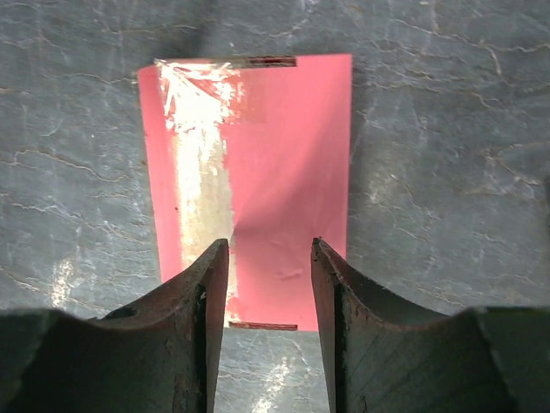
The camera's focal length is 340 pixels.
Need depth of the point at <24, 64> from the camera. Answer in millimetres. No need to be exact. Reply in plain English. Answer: It's roughly 182 millimetres from the lens.
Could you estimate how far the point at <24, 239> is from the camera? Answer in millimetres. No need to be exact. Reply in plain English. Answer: Depth: 214 millimetres.
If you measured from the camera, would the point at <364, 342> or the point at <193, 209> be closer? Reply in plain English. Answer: The point at <364, 342> is closer.
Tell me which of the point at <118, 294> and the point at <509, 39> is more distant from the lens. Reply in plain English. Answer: My answer is the point at <118, 294>.
